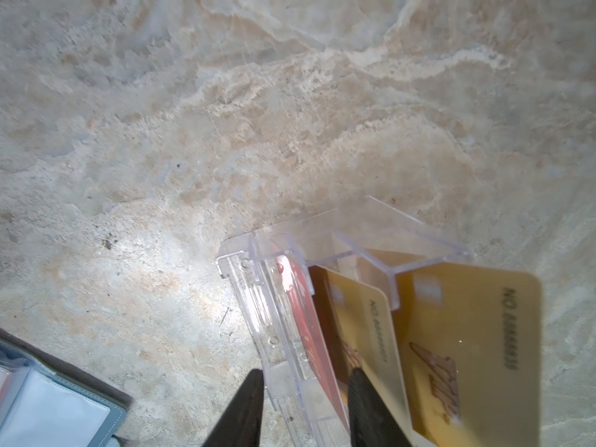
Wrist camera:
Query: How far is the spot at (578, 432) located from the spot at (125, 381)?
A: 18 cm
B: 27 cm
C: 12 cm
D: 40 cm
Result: D: 40 cm
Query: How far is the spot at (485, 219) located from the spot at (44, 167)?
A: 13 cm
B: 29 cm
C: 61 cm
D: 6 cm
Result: B: 29 cm
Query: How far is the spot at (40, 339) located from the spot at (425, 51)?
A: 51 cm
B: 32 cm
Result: B: 32 cm
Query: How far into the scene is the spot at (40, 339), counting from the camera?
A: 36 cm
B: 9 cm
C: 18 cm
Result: C: 18 cm
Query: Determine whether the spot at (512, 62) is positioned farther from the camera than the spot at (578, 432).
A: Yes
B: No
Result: B: No
